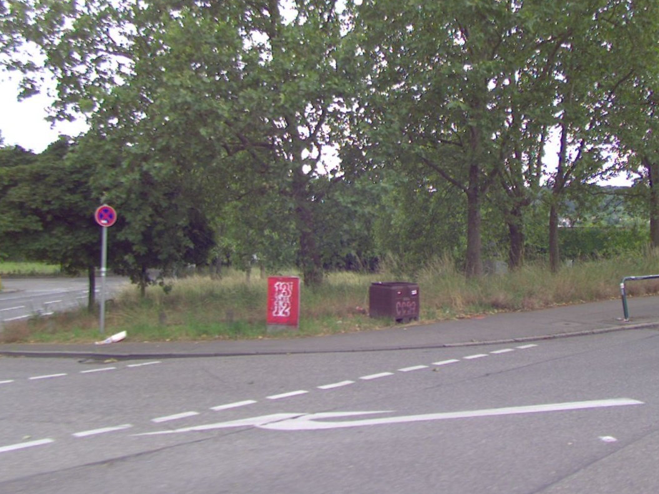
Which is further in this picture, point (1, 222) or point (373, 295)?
point (1, 222)

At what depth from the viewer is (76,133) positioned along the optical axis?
13.6 meters

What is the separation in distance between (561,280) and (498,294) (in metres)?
2.72

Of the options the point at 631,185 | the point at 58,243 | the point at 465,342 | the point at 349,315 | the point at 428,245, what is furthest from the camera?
the point at 631,185

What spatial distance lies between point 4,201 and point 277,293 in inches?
347

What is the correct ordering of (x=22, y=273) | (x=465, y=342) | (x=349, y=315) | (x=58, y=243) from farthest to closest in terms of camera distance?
(x=22, y=273)
(x=58, y=243)
(x=349, y=315)
(x=465, y=342)

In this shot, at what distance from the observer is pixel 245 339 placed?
440 inches

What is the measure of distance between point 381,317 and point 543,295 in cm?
482

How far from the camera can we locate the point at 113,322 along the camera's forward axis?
1390 centimetres

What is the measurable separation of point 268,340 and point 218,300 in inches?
124

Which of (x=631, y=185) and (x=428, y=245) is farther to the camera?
(x=631, y=185)

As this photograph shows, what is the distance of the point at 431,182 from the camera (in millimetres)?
29819

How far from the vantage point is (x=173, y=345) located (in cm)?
1088

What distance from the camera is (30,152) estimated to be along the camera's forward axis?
17277mm

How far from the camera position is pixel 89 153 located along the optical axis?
13465mm

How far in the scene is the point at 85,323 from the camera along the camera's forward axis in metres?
14.2

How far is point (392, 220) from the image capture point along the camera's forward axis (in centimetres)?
6048

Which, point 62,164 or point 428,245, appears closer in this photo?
point 62,164

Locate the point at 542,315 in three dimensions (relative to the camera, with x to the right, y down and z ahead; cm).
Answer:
(457, 140, 1324)

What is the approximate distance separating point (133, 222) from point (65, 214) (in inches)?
186

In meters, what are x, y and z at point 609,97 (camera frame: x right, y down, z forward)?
(9.43, -4.83, 20.70)

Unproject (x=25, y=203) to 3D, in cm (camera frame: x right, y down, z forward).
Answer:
(-757, -104, 1553)

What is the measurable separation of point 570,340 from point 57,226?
498 inches
